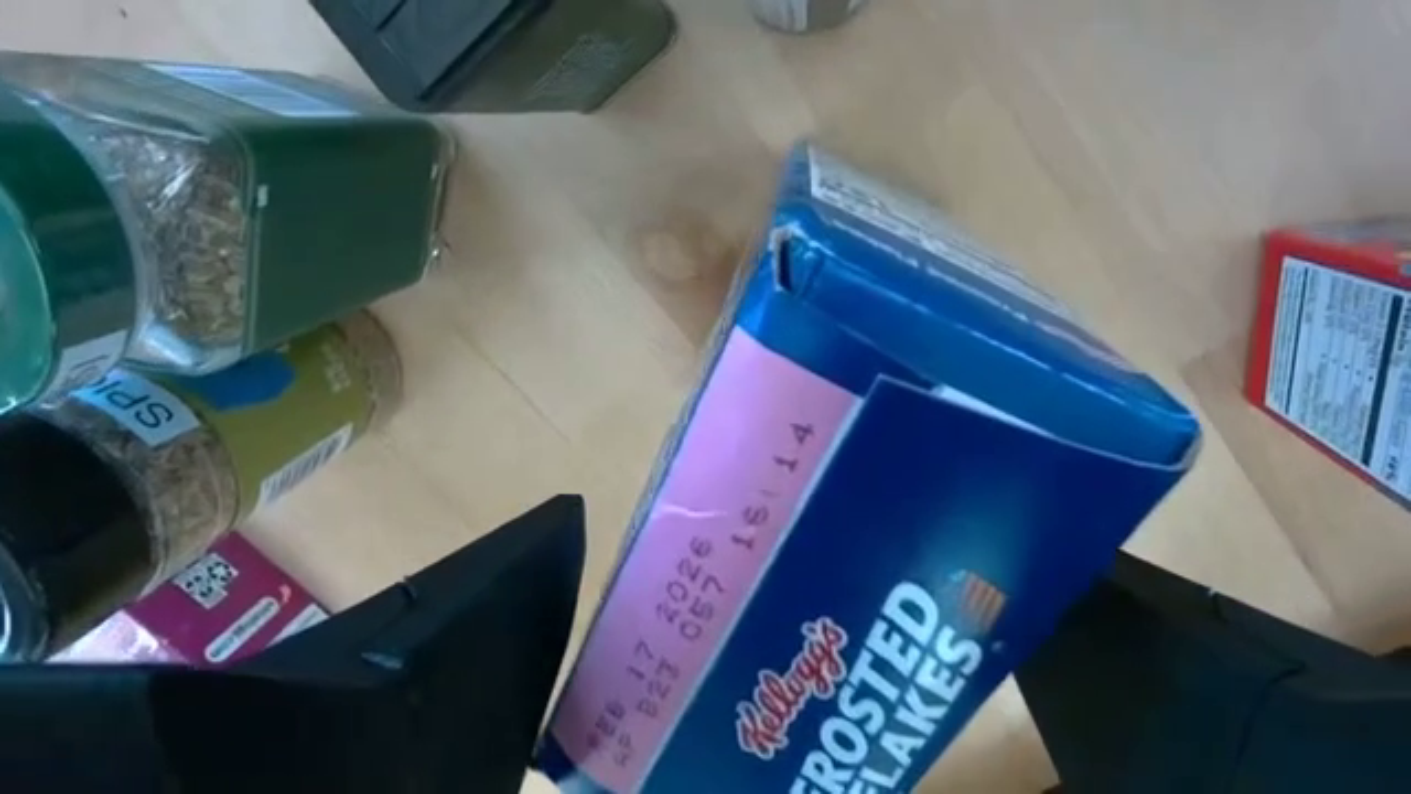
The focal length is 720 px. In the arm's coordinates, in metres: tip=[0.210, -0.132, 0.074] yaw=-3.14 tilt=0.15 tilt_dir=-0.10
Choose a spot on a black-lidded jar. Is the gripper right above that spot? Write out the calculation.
Black-lidded jar: pixel (76, 539)
Going straight down, the gripper lands at: (778, 528)
Gap right in the image ≈ -0.113 m
Gap up in the image ≈ -0.004 m
Image right, in the arm's axes = (cos(yaw), sin(yaw)) = (cos(-3.14), sin(-3.14)) = (-1.000, -0.002)
Image up, in the arm's axes = (-sin(yaw), cos(yaw)) = (0.002, -1.000)
Move = gap right * image right + gap up * image up = -0.113 * (-1.000, -0.002) + (-0.004) * (0.002, -1.000) = (0.113, 0.004) m
Goal = tip + move = (0.210, -0.132) + (0.113, 0.004) = (0.323, -0.128) m
Distance to move = sqrt(0.113^2 + 0.004^2) = 0.113 m
Lined up (within 0.02 m)? 0.113 >= 0.02, so no
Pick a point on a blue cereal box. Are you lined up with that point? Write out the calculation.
Blue cereal box: pixel (922, 455)
Going straight down, the gripper lands at: (778, 528)
Gap right in the image ≈ 0.014 m
Gap up in the image ≈ 0.031 m
Image right, in the arm's axes = (cos(yaw), sin(yaw)) = (cos(-3.14), sin(-3.14)) = (-1.000, -0.002)
Image up, in the arm's axes = (-sin(yaw), cos(yaw)) = (0.002, -1.000)
Move = gap right * image right + gap up * image up = 0.014 * (-1.000, -0.002) + 0.031 * (0.002, -1.000) = (-0.014, -0.031) m
Goal = tip + move = (0.210, -0.132) + (-0.014, -0.031) = (0.196, -0.163) m
Distance to move = sqrt((-0.014)^2 + (-0.031)^2) = 0.034 m
Lined up (within 0.02 m)? 0.034 >= 0.02, so no
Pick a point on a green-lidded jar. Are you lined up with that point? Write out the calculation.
Green-lidded jar: pixel (252, 186)
Going straight down, the gripper lands at: (778, 528)
Gap right in the image ≈ -0.085 m
Gap up in the image ≈ 0.050 m
Image right, in the arm's axes = (cos(yaw), sin(yaw)) = (cos(-3.14), sin(-3.14)) = (-1.000, -0.002)
Image up, in the arm's axes = (-sin(yaw), cos(yaw)) = (0.002, -1.000)
Move = gap right * image right + gap up * image up = -0.085 * (-1.000, -0.002) + 0.050 * (0.002, -1.000) = (0.085, -0.050) m
Goal = tip + move = (0.210, -0.132) + (0.085, -0.050) = (0.295, -0.182) m
Distance to move = sqrt(0.085^2 + (-0.050)^2) = 0.099 m
Lined up (within 0.02 m)? 0.099 >= 0.02, so no
